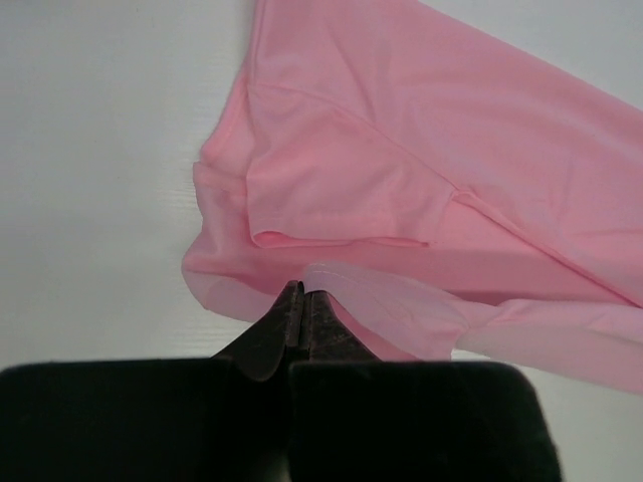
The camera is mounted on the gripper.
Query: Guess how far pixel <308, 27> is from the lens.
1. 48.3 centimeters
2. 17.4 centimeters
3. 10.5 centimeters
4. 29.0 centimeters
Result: 4
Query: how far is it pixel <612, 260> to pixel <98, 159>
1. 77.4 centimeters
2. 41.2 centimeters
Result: 2
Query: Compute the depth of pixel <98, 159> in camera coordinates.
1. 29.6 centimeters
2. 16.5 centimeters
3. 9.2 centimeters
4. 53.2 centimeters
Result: 1
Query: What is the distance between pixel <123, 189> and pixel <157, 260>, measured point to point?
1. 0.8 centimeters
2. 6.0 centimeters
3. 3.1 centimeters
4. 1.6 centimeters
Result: 2
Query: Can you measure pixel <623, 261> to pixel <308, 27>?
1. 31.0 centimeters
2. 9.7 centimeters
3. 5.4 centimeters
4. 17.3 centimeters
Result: 1
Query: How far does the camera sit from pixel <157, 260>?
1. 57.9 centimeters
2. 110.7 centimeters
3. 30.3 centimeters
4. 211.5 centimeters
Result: 3
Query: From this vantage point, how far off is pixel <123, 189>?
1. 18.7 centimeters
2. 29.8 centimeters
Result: 2
